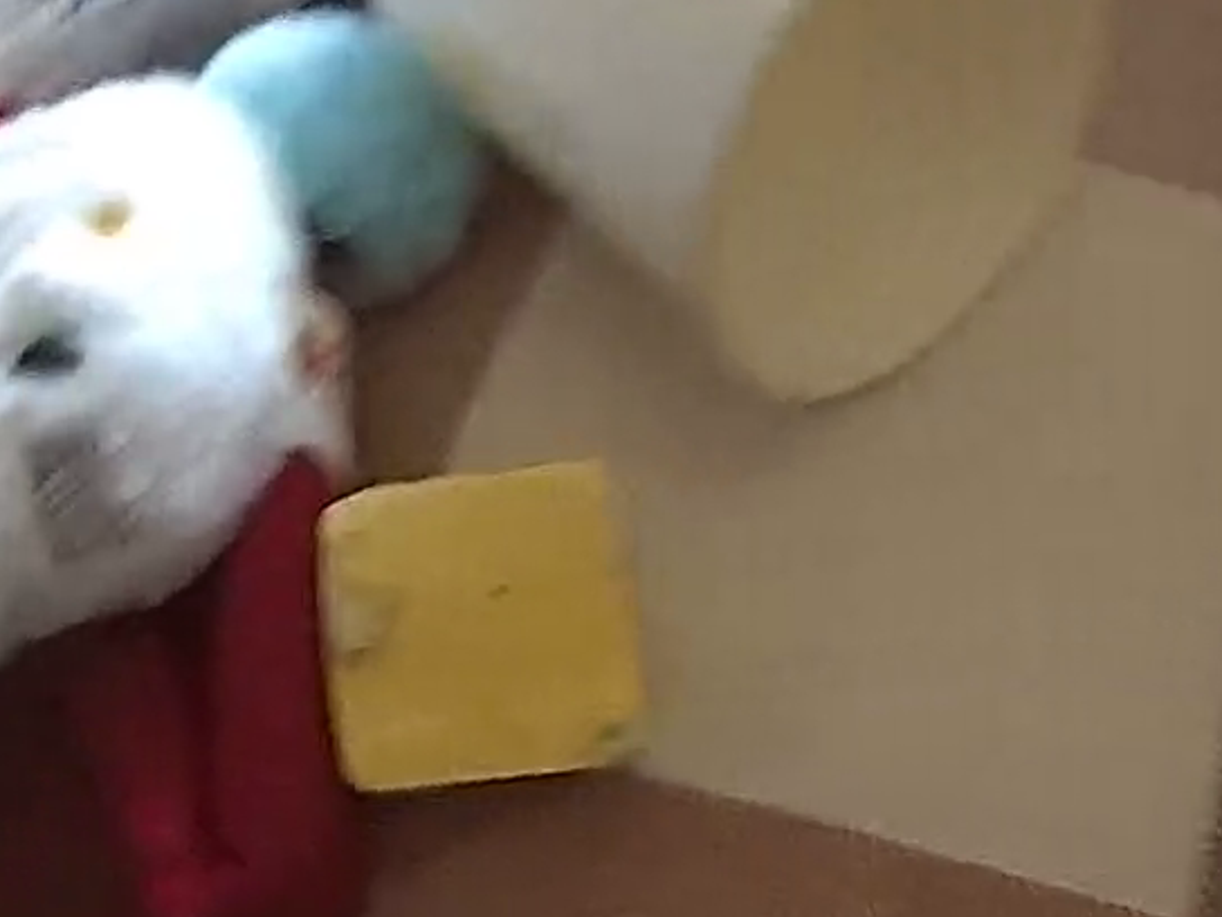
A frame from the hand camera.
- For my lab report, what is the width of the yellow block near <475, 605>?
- ~3.5 cm
